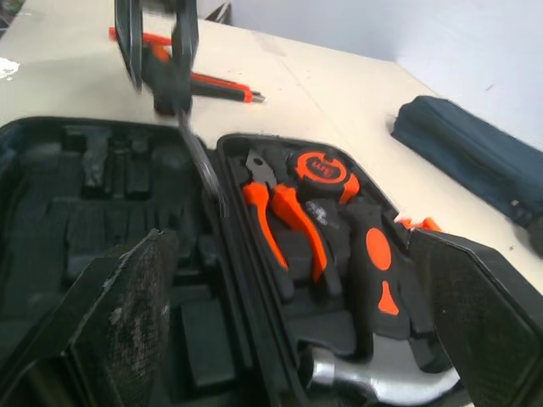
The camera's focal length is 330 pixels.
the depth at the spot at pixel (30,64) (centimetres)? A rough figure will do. 34 cm
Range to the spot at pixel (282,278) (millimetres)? 199 mm
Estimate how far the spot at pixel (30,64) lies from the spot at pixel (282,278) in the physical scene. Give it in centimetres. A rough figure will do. 35 cm
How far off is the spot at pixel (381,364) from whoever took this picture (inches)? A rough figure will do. 7 in
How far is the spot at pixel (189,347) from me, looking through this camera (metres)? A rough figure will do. 0.16 m
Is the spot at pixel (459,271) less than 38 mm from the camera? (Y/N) N
